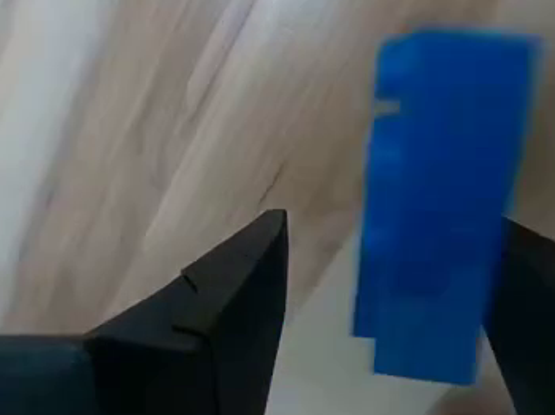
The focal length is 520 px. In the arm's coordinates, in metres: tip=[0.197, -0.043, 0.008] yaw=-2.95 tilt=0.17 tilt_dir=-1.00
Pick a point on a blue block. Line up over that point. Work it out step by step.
Blue block: at (455, 76)
Spot straight below the gripper: (375, 235)
Offset right in the picture ≈ 0.012 m
Offset up in the picture ≈ 0.035 m
Picture right, in the arm's axes = (cos(yaw), sin(yaw)) = (cos(-2.95), sin(-2.95)) = (-0.982, -0.190)
Picture up, in the arm's axes = (-sin(yaw), cos(yaw)) = (0.190, -0.982)
Move = offset right × picture right + offset up × picture up = 0.012 × (-0.982, -0.190) + 0.035 × (0.190, -0.982) = (-0.005, -0.037) m
New position = tip + move = (0.197, -0.043) + (-0.005, -0.037) = (0.192, -0.080) m
Distance to move = √((-0.005)² + (-0.037)²) = 0.037 m
Lined up already (within 0.02 m)? 0.037 ≥ 0.02, so no
